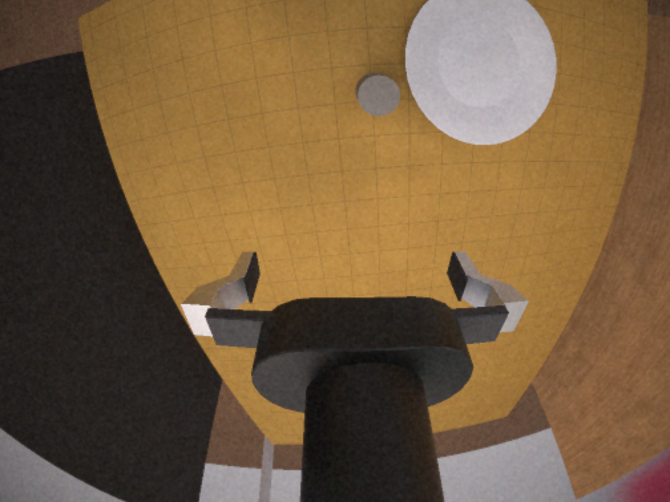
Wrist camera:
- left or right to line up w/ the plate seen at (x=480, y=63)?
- I'm going with right.
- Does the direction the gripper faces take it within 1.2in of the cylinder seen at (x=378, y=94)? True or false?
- False.
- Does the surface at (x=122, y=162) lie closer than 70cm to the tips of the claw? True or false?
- True.
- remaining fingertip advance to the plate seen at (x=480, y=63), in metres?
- 0.18m in the pointing direction.
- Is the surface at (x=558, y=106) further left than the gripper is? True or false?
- False.
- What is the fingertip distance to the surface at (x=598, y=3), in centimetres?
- Around 40cm, I'd say.
